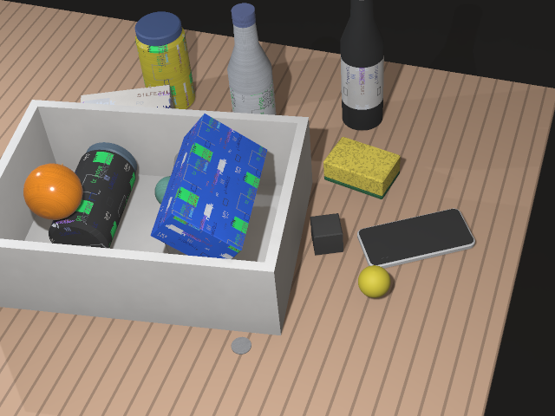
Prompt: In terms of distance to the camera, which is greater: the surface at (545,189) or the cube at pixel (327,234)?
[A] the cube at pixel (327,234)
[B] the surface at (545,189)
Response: B

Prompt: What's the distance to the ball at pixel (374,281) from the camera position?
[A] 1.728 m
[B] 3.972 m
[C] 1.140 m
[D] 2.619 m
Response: C

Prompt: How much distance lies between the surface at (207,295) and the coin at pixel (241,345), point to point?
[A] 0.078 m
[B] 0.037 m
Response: A

